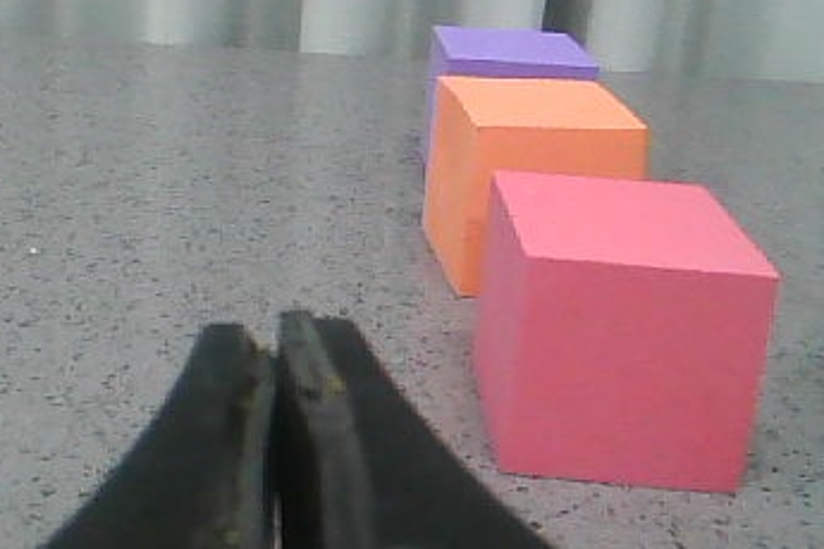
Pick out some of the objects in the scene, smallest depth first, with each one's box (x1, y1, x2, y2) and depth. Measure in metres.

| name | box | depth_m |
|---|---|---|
| pink cube | [473, 172, 779, 492] | 0.283 |
| orange cube | [423, 76, 650, 296] | 0.376 |
| purple cube | [420, 26, 599, 165] | 0.483 |

